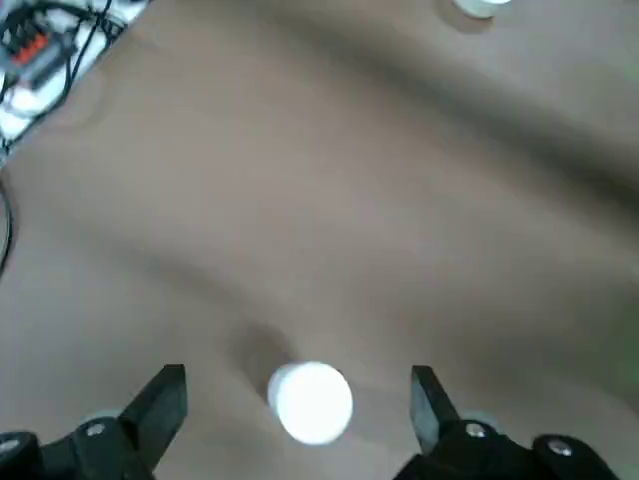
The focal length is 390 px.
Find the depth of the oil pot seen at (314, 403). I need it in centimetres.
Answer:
Roughly 29.1 cm
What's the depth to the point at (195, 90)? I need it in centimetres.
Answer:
Roughly 57.7 cm
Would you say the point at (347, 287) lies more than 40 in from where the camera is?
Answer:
No
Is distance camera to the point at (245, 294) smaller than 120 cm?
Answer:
Yes
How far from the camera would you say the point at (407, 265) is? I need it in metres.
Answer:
Roughly 0.542 m
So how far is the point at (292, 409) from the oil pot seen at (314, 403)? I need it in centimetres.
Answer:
Roughly 1.7 cm
